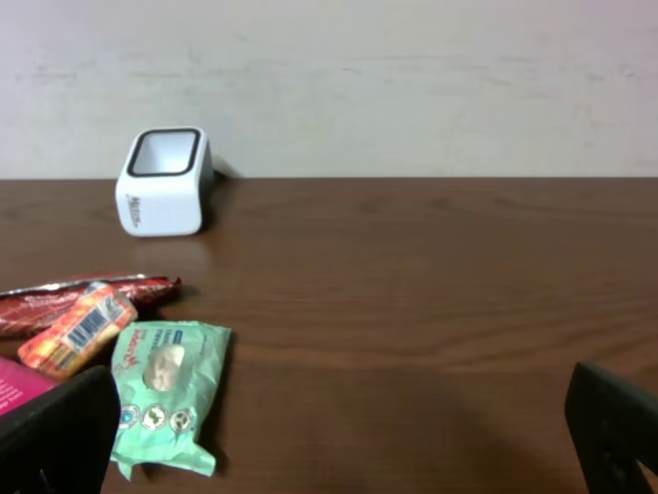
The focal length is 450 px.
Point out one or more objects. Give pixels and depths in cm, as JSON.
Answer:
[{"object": "scanner", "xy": [162, 181], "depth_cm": 45.8}]

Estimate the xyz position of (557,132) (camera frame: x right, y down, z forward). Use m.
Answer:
(0.291, -0.146, 0.559)

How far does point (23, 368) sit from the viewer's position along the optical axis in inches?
10.41

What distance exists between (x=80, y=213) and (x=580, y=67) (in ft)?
2.054

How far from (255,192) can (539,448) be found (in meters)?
0.427

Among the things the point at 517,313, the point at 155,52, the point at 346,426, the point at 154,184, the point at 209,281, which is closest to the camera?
the point at 346,426

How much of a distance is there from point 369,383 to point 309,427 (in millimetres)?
52

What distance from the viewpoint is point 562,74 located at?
20.62 inches

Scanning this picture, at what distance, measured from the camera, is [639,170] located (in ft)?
1.895

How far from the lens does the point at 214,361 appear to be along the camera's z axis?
0.296 meters

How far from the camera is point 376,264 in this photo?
1.404 ft

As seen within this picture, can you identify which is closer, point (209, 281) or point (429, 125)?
point (209, 281)

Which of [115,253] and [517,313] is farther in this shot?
[115,253]

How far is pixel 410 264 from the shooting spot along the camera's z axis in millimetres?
426

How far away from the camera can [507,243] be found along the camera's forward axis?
45.2 cm

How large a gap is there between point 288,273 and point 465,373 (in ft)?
0.606

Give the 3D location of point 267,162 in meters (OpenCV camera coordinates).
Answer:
(-0.082, -0.114, 0.605)

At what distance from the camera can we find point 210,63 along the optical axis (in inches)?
21.36
